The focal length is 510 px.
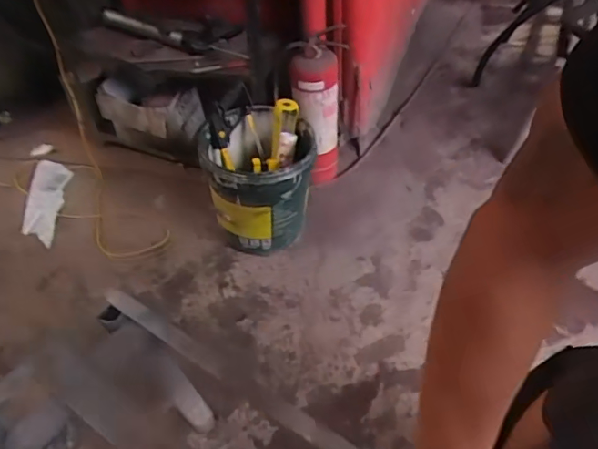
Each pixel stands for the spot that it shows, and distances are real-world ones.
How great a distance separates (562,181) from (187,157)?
58.61 inches

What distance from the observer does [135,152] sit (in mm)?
1701

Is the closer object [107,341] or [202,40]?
[107,341]

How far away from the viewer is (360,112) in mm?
1693

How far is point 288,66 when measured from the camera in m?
1.45

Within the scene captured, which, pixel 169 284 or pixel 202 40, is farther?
pixel 202 40

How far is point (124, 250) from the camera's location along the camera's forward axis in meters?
1.49

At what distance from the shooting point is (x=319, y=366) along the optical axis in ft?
3.90

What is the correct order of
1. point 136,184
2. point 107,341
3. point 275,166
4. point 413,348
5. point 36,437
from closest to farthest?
1. point 36,437
2. point 107,341
3. point 413,348
4. point 275,166
5. point 136,184

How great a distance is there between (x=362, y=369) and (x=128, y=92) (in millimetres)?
1228

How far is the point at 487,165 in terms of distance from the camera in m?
1.62

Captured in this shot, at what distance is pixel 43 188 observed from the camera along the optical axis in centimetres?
166.6

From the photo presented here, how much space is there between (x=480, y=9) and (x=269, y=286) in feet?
6.45

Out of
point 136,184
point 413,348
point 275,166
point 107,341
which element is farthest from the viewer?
point 136,184

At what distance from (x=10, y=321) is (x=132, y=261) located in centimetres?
33.2

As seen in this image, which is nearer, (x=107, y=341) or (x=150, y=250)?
(x=107, y=341)

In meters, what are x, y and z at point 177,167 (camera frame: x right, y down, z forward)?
(-0.384, -0.182, 1.631)

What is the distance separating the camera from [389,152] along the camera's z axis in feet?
5.53

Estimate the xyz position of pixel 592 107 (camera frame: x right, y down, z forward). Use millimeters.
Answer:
(171, -68, 299)

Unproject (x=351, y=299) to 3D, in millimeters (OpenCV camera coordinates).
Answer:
(137, 193, 1331)

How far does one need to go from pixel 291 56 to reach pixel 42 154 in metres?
0.96

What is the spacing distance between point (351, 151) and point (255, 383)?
84.2 centimetres

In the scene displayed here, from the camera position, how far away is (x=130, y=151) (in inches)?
67.23
